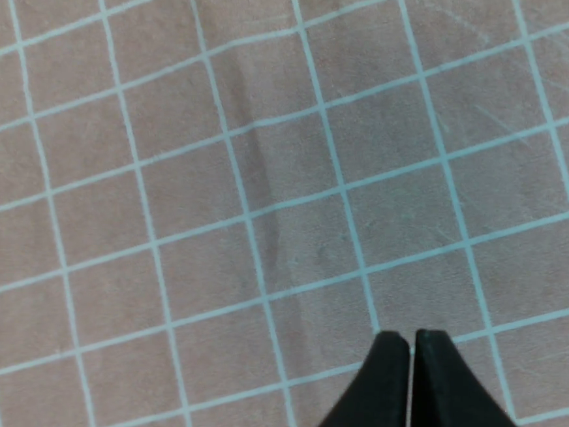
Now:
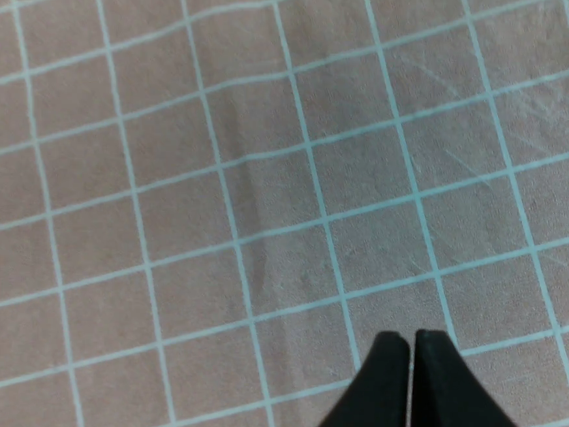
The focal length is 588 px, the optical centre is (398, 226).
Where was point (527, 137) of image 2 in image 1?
[566, 86]
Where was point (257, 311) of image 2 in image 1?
[271, 289]
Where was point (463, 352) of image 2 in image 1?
[499, 329]
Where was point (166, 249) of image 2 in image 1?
[173, 226]
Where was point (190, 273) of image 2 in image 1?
[200, 250]
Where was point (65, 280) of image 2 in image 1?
[69, 261]
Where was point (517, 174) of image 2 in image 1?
[558, 129]
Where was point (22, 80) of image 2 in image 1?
[15, 53]
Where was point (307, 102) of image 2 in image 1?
[318, 59]
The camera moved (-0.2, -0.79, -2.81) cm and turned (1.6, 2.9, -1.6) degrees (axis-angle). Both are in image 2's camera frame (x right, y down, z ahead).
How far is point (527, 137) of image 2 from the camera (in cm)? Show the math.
Same point in image 1: (566, 86)
Lens distortion: small
Corrected for the turn = (566, 86) rotated by (-1.6, -2.9, 1.6) degrees = (537, 109)
Parallax in y = 109 - 137 = -28 px
Pixels from centre = 109 - 226 = -117 px
Depth = (focal length · move down - pixels from centre · move ahead) / parallax = (588 · (-0.79) - (-117) · (-2.81)) / (-28) = (-464.52 - 328.77) / (-28) = -793.29 / (-28) = 28.3 cm
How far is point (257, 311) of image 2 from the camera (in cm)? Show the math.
Same point in image 1: (271, 289)
Lens distortion: small
Corrected for the turn = (271, 289) rotated by (-1.6, -2.9, 1.6) degrees = (237, 303)
Parallax in x = 237 - 257 = -20 px
Pixels from centre = 237 - 398 = -161 px
Depth = (focal length · move right - pixels from centre · move ahead) / parallax = (588 · (-0.2) - (-161) · (-2.81)) / (-20) = (-117.6 - 452.41) / (-20) = -570.01 / (-20) = 28.5 cm
